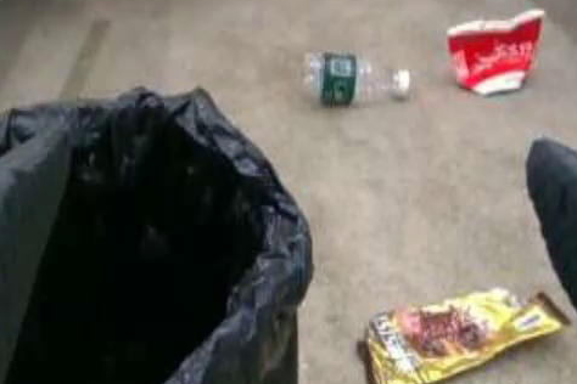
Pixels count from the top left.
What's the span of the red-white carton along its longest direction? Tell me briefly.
around 15.4 centimeters

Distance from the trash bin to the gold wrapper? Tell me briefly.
33.7 centimeters

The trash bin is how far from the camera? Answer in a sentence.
I'd say 43.6 centimeters.

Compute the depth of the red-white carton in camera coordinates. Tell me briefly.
Estimated at 100.3 centimeters.

